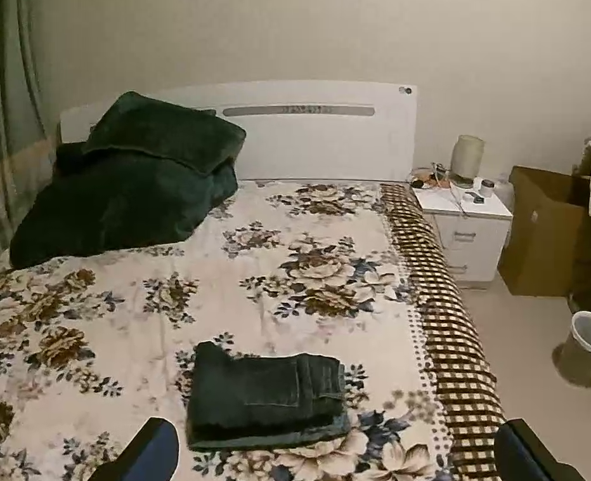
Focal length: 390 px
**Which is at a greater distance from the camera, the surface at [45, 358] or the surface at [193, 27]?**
surface at [193, 27]

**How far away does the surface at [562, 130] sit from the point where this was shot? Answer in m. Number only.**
1.69

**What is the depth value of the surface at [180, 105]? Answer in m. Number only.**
1.69

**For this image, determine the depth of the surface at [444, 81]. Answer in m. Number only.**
1.64

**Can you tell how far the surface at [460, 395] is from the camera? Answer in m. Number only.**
0.73

